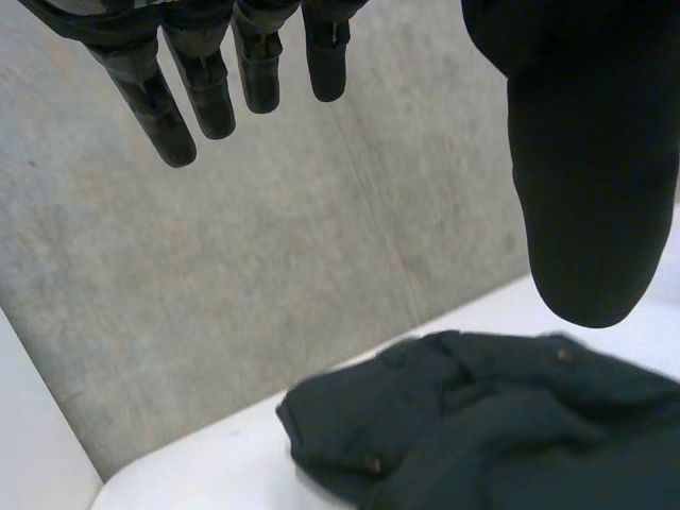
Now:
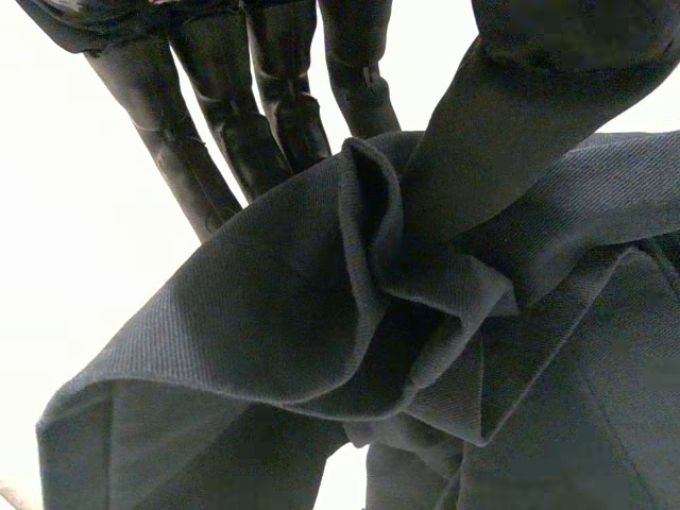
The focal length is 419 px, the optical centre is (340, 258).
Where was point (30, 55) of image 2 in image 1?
out of view
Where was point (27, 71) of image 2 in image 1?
out of view
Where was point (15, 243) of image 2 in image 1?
[85, 108]
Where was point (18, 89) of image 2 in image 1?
out of view
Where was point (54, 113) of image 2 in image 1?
out of view
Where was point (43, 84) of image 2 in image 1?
out of view
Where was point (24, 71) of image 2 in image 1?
out of view
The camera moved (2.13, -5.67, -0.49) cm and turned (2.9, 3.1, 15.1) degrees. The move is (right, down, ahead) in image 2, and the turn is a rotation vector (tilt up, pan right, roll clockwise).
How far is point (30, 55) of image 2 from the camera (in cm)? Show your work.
Match in image 1: out of view, so can't triangulate
Depth ≈ 57.6 cm
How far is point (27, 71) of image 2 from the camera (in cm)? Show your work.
Match in image 1: out of view, so can't triangulate
Depth ≈ 57.7 cm
